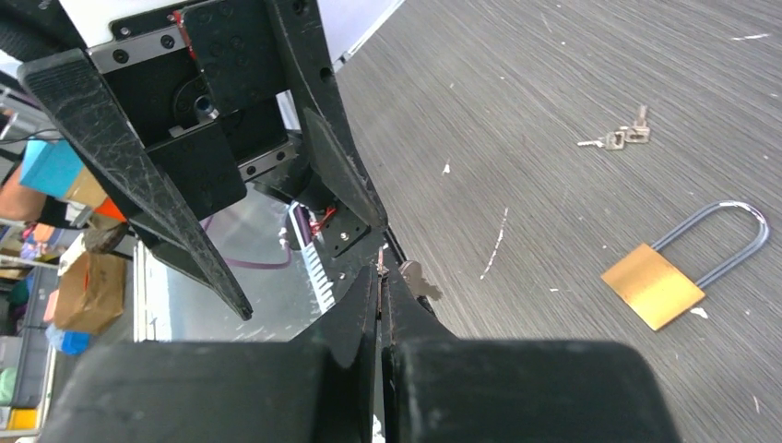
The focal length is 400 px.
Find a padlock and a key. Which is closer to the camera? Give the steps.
Padlock: pixel (653, 286), depth ≈ 30.6 cm
Key: pixel (639, 131), depth ≈ 36.3 cm
Compare the depths: 30.6 < 36.3
Closer: padlock
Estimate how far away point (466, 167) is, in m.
0.467
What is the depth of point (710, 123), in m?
0.334
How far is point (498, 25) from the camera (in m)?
0.507
